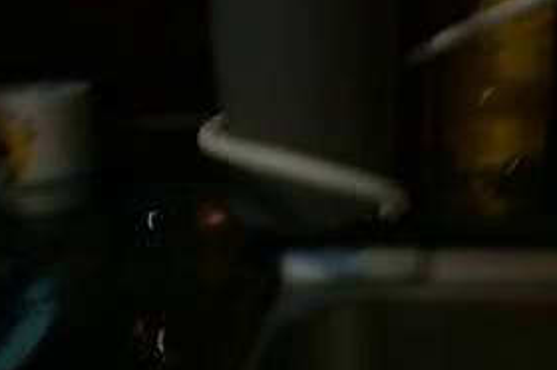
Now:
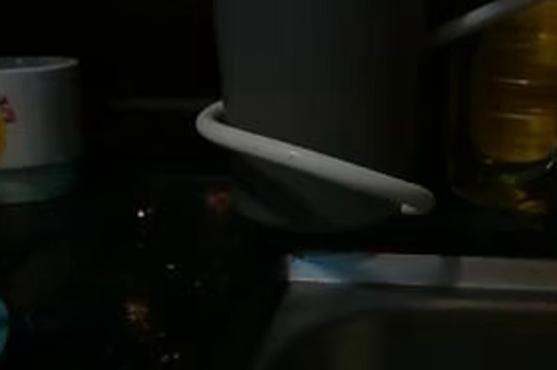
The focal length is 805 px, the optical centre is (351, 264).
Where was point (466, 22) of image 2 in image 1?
[435, 44]
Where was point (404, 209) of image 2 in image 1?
[383, 213]
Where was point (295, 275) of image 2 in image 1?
[288, 271]
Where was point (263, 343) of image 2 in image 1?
[261, 327]
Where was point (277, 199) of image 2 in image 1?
[271, 204]
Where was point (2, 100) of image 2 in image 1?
[25, 122]
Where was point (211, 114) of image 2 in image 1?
[211, 128]
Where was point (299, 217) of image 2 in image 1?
[291, 219]
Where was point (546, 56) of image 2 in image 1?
[506, 72]
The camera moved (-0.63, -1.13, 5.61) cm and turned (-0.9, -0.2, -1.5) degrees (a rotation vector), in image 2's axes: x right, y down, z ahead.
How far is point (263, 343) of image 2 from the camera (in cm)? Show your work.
Same point in image 1: (261, 327)
Lens distortion: small
With the camera's turn undone = (261, 327) rotated by (0.9, 0.2, 1.5) degrees = (262, 312)
Parallax in y = 312 − 343 = -31 px
Pixels from centre = 312 − 264 = 48 px
Depth = (focal length × move down − pixels from centre × move ahead) ÷ parallax = (805 × (-1.13) − 48 × 5.61) ÷ (-31) = (-909.65 − 269.28) ÷ (-31) = -1178.93 ÷ (-31) = 38.0 cm
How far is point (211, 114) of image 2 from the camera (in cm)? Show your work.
Same point in image 1: (211, 128)
Lens distortion: small
With the camera's turn undone = (211, 128) rotated by (0.9, 0.2, 1.5) degrees = (217, 111)
Parallax in x = 217 − 211 = 6 px, too small to triangulate
Estimated depth ≈ 44.9 cm
